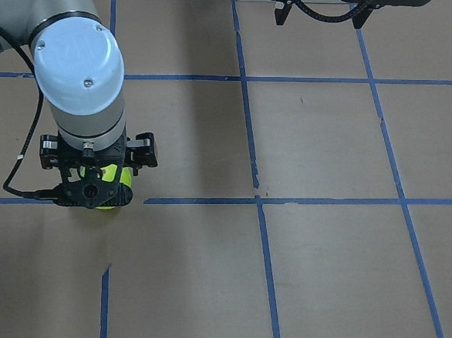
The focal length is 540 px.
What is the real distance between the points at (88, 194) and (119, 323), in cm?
27.9
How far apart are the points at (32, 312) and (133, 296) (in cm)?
14.6
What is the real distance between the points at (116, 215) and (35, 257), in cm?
13.7
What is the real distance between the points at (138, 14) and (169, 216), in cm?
41.4
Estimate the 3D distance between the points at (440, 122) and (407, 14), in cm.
25.5
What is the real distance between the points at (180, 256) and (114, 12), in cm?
48.5
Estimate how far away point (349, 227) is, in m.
0.851
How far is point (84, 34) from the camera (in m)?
0.468
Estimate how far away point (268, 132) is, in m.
0.931
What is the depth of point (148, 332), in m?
0.757
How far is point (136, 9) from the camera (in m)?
1.048
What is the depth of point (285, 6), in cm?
58.7
